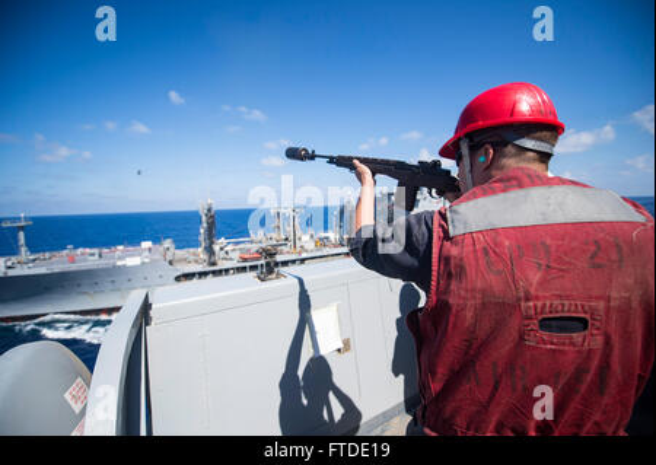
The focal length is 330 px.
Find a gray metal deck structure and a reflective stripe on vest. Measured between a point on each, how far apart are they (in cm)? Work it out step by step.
Gray metal deck structure: pixel (257, 357), depth ≈ 138.4 cm
Reflective stripe on vest: pixel (540, 209), depth ≈ 61.7 cm
Offset across the image ≈ 90.4 cm
Depth offset = 138.4 - 61.7 = 76.7 cm
Total distance = √(offset across the image² + depth offset²) = √(90.4² + 76.7²) = 118.6 cm
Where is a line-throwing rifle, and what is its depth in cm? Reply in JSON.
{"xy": [394, 171], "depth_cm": 139.8}
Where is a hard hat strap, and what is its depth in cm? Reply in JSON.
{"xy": [521, 142], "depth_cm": 74.2}
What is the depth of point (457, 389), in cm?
69.5
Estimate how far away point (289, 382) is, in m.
1.460
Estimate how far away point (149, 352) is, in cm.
118.1
